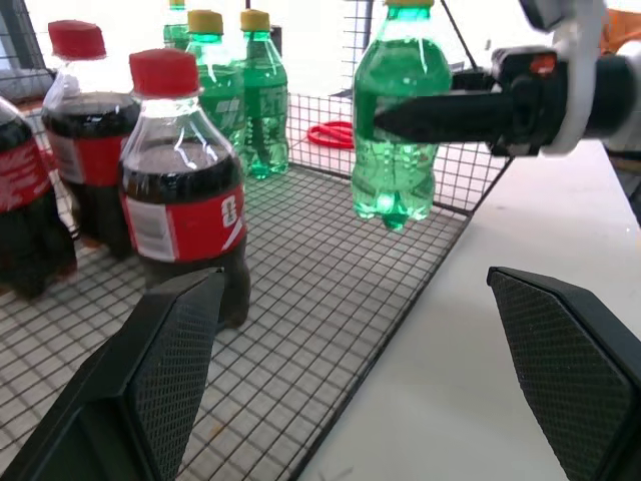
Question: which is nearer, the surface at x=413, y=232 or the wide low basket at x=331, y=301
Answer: the wide low basket at x=331, y=301

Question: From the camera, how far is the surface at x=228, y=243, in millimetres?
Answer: 210 mm

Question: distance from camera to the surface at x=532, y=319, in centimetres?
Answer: 8 cm

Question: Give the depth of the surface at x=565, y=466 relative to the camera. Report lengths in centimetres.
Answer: 7 cm

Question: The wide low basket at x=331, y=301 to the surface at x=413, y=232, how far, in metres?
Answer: 0.12 m

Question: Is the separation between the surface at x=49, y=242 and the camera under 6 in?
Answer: no

